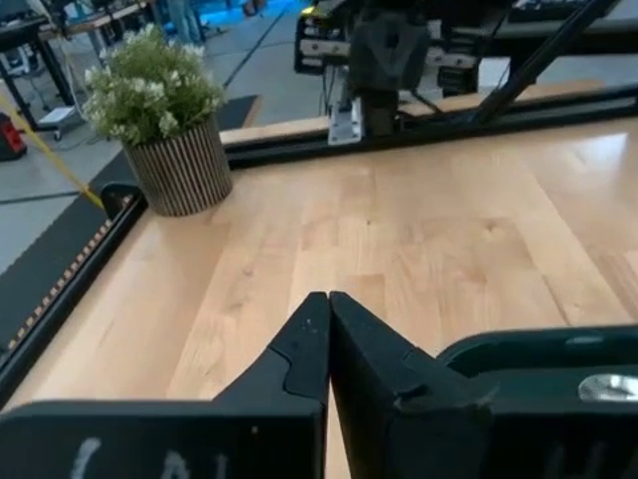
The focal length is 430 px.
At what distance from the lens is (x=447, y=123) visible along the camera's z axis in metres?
0.648

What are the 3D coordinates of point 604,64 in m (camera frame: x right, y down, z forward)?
(0.485, -0.298, 0.763)

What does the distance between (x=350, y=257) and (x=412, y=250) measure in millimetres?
65

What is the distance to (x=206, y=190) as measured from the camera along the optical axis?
594 mm

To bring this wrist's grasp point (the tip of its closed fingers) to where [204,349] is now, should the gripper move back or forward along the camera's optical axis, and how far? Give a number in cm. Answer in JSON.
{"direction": "forward", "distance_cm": 28.2}

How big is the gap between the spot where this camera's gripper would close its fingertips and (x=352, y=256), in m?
0.358

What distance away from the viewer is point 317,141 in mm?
683

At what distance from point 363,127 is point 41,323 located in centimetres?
50.4

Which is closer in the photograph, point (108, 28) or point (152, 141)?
point (152, 141)

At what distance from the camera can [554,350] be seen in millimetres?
320

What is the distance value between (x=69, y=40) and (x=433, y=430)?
16.449 ft

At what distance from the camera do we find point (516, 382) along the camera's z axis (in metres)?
0.316

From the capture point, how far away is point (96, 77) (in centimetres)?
50.9

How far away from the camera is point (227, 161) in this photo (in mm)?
689

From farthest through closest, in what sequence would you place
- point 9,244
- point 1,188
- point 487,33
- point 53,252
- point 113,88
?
1. point 1,188
2. point 9,244
3. point 53,252
4. point 113,88
5. point 487,33

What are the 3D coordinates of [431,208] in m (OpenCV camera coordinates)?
(0.130, -0.036, 0.514)

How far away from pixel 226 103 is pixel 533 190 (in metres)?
3.299

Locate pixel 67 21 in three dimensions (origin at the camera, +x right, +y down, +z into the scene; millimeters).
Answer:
(-2334, -2016, 3822)

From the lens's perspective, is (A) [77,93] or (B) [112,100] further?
(A) [77,93]

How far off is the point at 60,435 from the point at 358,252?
442 mm

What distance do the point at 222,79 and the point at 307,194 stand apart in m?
4.086

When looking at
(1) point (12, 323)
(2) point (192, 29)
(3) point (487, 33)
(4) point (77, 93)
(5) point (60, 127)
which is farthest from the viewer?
(2) point (192, 29)

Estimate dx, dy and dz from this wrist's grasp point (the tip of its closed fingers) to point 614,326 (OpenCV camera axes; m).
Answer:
(0.208, 0.042, 0.210)

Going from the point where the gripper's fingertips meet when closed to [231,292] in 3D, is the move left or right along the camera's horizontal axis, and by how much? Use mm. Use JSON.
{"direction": "left", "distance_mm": 95}

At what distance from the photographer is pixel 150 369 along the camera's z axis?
382mm

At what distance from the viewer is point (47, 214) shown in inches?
103.78

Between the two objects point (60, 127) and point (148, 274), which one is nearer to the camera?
point (148, 274)
